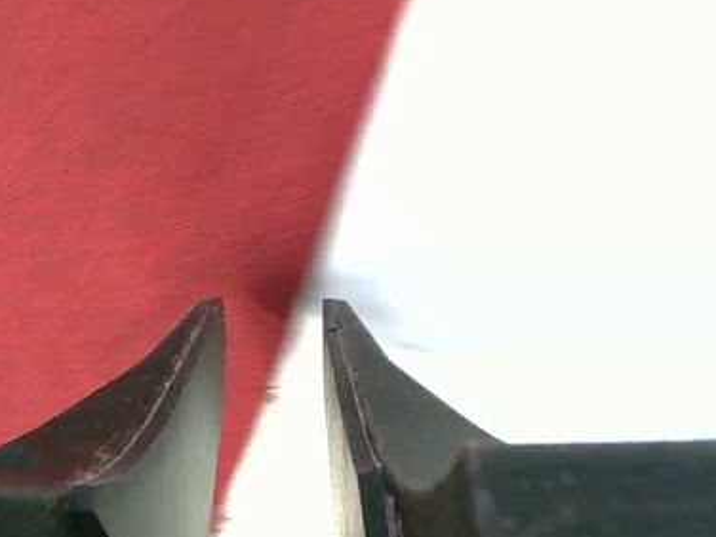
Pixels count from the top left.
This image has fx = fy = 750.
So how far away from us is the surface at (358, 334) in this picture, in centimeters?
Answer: 12.3 cm.
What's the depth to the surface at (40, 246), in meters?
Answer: 0.171 m.
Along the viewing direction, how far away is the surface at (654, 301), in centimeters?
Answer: 14.2 cm.
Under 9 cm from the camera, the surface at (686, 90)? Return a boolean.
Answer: False
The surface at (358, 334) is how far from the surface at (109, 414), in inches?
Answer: 1.8 in.
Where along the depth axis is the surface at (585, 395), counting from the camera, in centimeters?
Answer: 15.4 cm.
